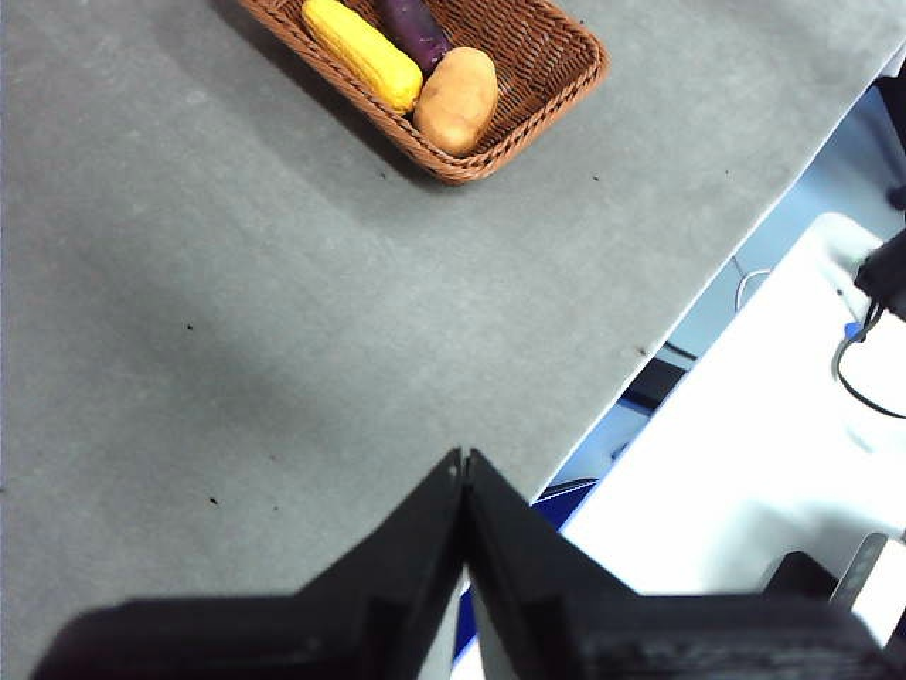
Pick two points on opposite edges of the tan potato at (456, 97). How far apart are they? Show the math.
True span ≈ 5.6 cm
Edge pixels: (425, 82), (491, 115)
Span in pixels = sqrt((491 - 425)^2 + (115 - 82)^2) = 74 px
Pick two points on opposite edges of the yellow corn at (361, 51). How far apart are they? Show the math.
True span ≈ 3.7 cm
Edge pixels: (348, 67), (379, 31)
Span in pixels = sqrt((379 - 348)^2 + (67 - 31)^2) = 48 px
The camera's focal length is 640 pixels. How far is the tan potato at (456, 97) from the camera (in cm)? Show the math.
Distance = focal length * true span / span in pixels = 640 * 5.6 / 74 = 48.4 cm
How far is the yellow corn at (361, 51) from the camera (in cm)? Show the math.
Distance = focal length * true span / span in pixels = 640 * 3.7 / 48 = 49.3 cm
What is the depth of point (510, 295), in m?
0.49
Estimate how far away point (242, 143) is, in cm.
50.9
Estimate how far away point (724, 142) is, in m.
0.58
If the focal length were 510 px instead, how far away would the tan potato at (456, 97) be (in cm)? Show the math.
Distance = focal length * true span / span in pixels = 510 * 5.6 / 74 = 38.6 cm
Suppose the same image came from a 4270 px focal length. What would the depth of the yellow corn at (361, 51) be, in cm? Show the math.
Distance = focal length * true span / span in pixels = 4270 * 3.7 / 48 = 329.1 cm
